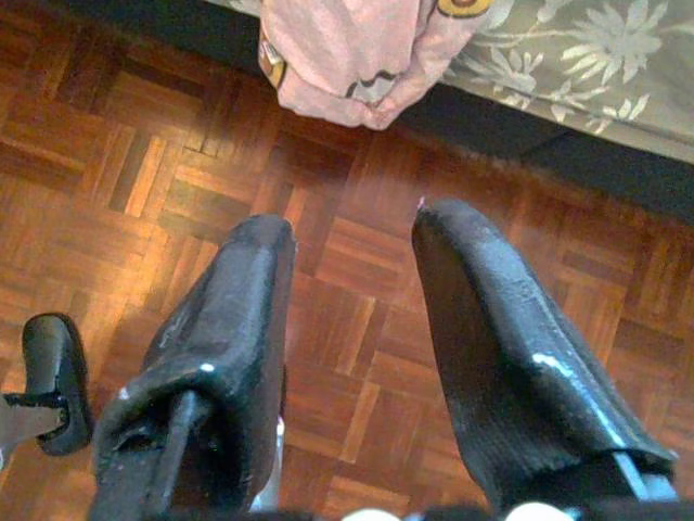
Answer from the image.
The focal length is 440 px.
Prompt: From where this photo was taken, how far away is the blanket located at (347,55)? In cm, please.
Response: 42.1 centimetres

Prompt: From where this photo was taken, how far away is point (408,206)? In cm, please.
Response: 72.1 centimetres

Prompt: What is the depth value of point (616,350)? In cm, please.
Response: 77.1 centimetres

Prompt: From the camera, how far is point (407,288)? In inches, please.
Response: 28.3 inches

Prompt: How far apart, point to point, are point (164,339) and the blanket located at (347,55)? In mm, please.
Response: 416 millimetres

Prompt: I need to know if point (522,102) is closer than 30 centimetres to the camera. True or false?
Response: False

